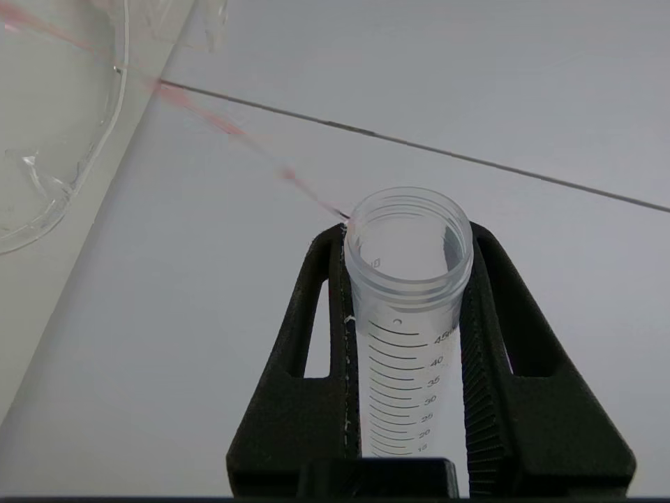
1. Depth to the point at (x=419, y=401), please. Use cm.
It's roughly 18.2 cm from the lens.
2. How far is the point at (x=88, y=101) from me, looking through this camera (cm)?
Close to 30.7 cm.
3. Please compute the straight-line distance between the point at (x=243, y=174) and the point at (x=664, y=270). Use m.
0.390 m
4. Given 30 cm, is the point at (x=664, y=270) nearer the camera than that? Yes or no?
No.
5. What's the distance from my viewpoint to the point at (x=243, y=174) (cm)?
Estimated at 38.8 cm.
